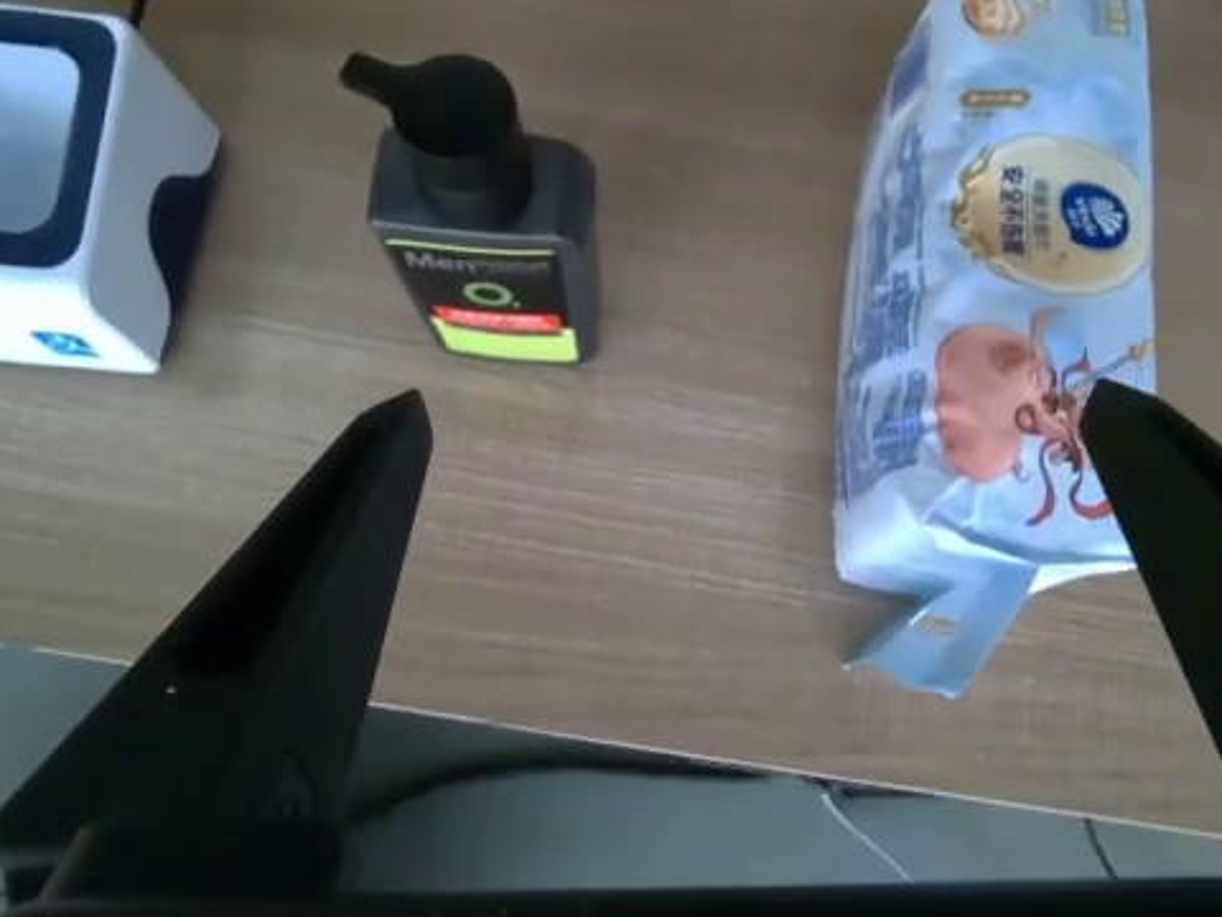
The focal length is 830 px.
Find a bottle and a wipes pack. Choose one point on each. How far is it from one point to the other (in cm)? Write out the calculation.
Bottle: pixel (482, 189), depth ≈ 22.5 cm
Wipes pack: pixel (999, 309), depth ≈ 23.7 cm
Gap in the image plane ≈ 14.8 cm
Depth gap = 23.7 − 22.5 = 1.2 cm
Straight-line distance = √(gap in the image plane² + depth gap²) = √(14.8² + 1.2²) = 14.8 cm
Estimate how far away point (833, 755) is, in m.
0.305
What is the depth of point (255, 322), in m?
0.332
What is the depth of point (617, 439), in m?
0.331
